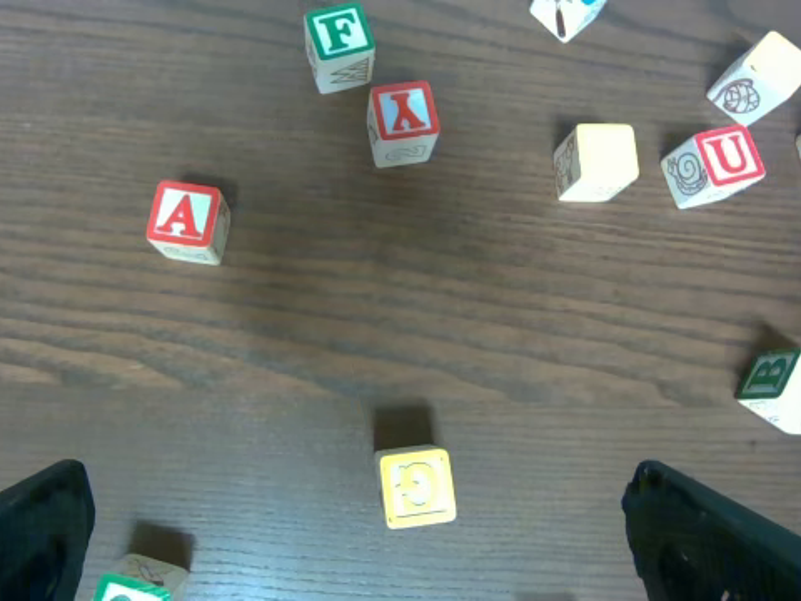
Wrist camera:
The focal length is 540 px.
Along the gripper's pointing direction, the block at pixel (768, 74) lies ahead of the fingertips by 23cm.
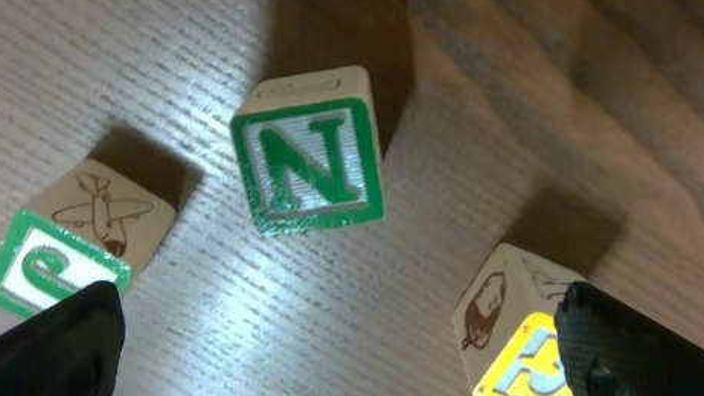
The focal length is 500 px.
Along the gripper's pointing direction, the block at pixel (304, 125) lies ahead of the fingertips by 2cm.
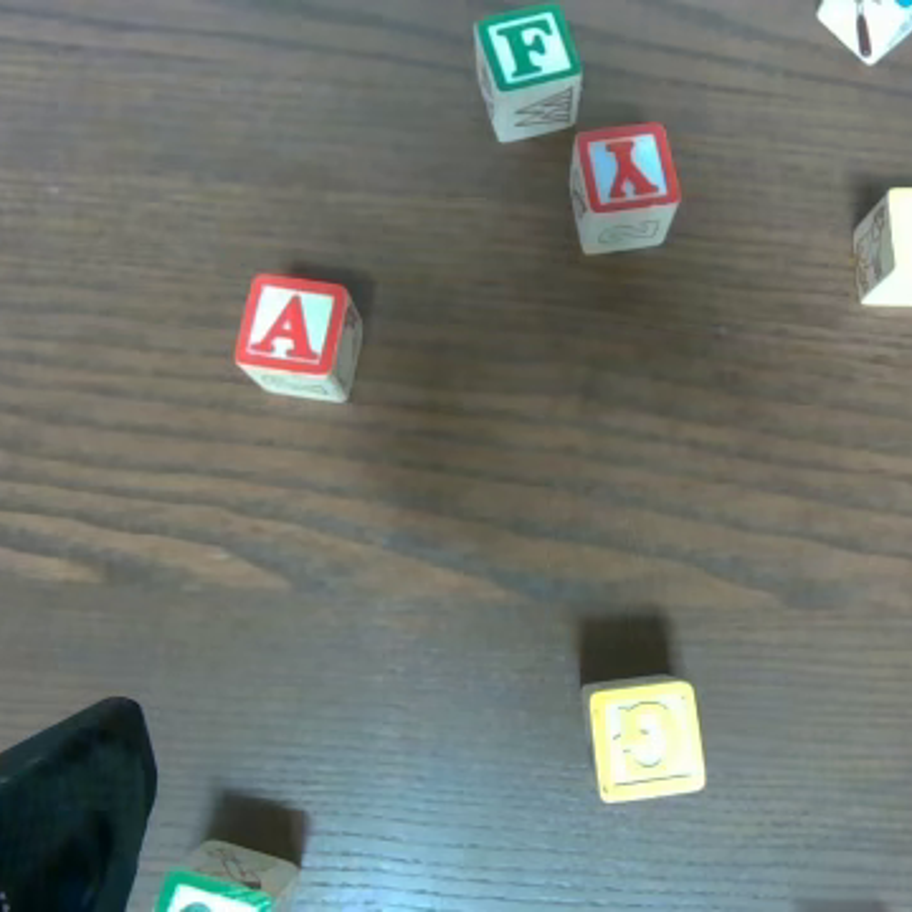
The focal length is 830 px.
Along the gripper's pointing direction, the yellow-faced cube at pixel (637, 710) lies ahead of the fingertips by 11cm.
